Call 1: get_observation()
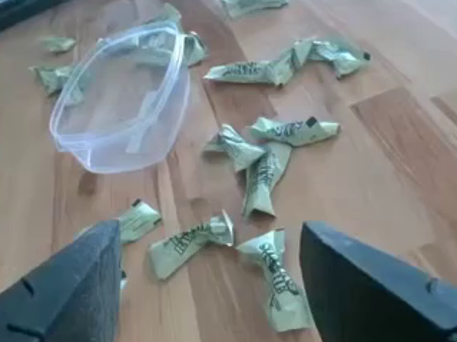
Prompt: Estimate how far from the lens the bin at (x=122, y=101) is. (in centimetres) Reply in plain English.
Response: The distance between the lens and the bin at (x=122, y=101) is 42.2cm.

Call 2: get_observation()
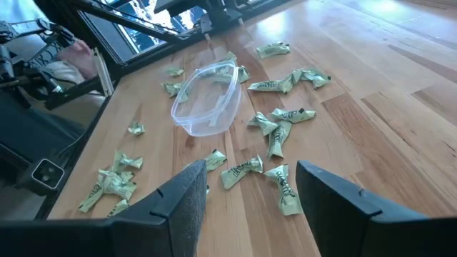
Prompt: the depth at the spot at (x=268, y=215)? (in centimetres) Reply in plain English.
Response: From the lens, the spot at (x=268, y=215) is about 23.1cm away.

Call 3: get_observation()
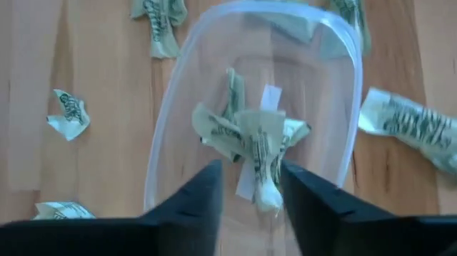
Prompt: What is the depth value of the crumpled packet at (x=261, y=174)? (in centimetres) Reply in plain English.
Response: The crumpled packet at (x=261, y=174) sits 15.1cm from the camera.

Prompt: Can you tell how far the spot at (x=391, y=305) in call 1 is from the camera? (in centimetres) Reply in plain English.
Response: From where the picture was taken, the spot at (x=391, y=305) in call 1 is about 7.3cm away.

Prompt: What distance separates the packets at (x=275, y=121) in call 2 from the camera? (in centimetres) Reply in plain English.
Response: The packets at (x=275, y=121) in call 2 has a depth from the camera of 32.3cm.

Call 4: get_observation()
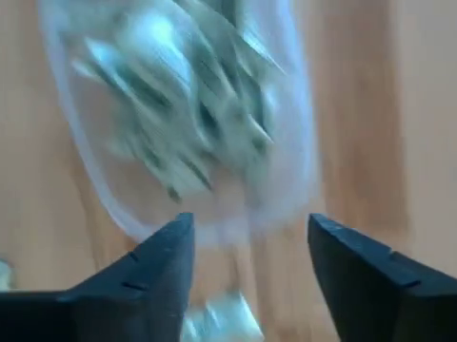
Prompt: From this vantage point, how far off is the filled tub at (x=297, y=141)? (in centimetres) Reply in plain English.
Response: The photo places the filled tub at (x=297, y=141) at a depth of 16.7cm.

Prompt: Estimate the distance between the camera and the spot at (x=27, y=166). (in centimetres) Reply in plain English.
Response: The distance between the lens and the spot at (x=27, y=166) is 18.1cm.

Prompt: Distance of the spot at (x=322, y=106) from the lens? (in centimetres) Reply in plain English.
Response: From the lens, the spot at (x=322, y=106) is about 16.4cm away.

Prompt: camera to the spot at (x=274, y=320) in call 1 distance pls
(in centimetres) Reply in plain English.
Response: As far as I can tell, the spot at (x=274, y=320) in call 1 is 23.5cm from the camera.

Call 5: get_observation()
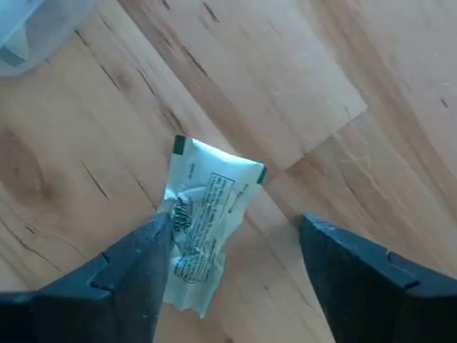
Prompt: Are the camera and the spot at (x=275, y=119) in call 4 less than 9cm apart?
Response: nope

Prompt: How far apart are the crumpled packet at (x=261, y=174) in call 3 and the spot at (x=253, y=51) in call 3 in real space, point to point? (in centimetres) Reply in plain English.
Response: A string stretched from the crumpled packet at (x=261, y=174) in call 3 to the spot at (x=253, y=51) in call 3 would measure 8.8cm.

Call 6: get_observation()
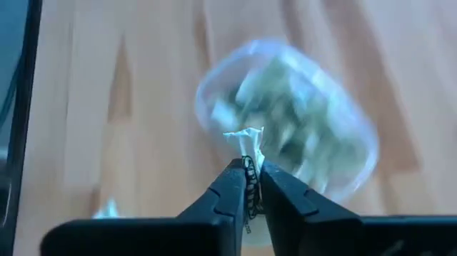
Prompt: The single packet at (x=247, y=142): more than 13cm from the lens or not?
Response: nope

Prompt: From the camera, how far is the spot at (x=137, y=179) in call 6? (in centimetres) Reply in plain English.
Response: The distance between the lens and the spot at (x=137, y=179) in call 6 is 22.9cm.

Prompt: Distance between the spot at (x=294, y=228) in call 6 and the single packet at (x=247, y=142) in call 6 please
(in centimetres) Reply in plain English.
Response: The real-world distance between the spot at (x=294, y=228) in call 6 and the single packet at (x=247, y=142) in call 6 is approximately 4.4cm.

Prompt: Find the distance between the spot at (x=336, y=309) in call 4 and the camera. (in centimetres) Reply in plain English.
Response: The spot at (x=336, y=309) in call 4 lies at roughly 8.5cm from the camera.

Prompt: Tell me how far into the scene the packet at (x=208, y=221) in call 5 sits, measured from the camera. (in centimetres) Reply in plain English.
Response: The estimated depth of the packet at (x=208, y=221) in call 5 from the camera is 9.3cm.

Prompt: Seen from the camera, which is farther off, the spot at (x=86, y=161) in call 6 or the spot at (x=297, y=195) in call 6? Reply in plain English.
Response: Of the spot at (x=86, y=161) in call 6 and the spot at (x=297, y=195) in call 6, the camera is farther from the spot at (x=86, y=161) in call 6.

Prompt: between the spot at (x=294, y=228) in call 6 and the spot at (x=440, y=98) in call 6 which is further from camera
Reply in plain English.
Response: Between the spot at (x=294, y=228) in call 6 and the spot at (x=440, y=98) in call 6, the more distant from the lens is the spot at (x=440, y=98) in call 6.

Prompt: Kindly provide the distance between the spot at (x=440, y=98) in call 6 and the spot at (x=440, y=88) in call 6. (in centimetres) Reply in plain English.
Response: The distance separating the spot at (x=440, y=98) in call 6 and the spot at (x=440, y=88) in call 6 is roughly 1.0cm.

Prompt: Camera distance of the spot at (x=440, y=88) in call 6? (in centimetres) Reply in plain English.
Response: The camera depth at the spot at (x=440, y=88) in call 6 is 20.9cm.

